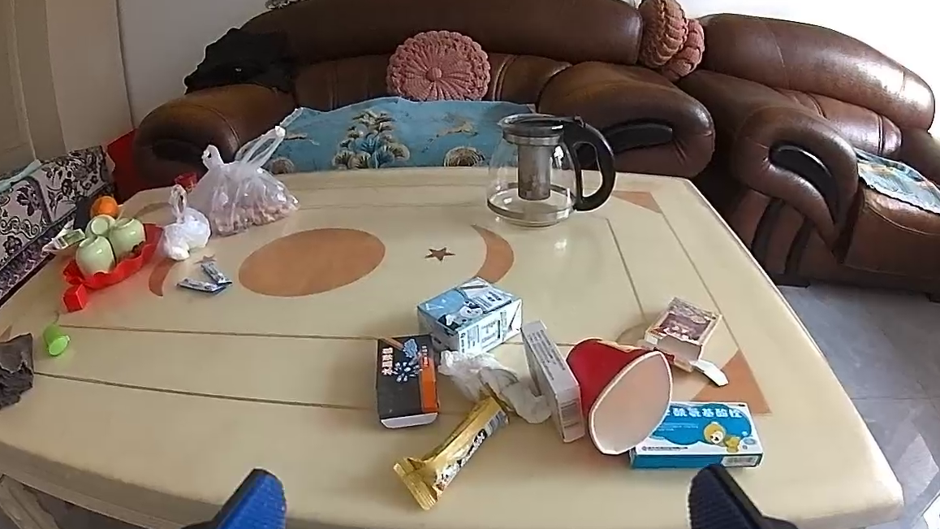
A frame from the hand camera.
**Question:** After a vertical flip of this frame, where would the tipped red paper cup appear: left or right?
**Answer:** Right.

**Question:** Would the tipped red paper cup have to move leftward in the picture to reach its centre?
**Answer:** Yes.

**Question:** To put the blue medicine box at (x=699, y=435) at the image centre by turning the camera, should the camera turn left or right?
**Answer:** Right.

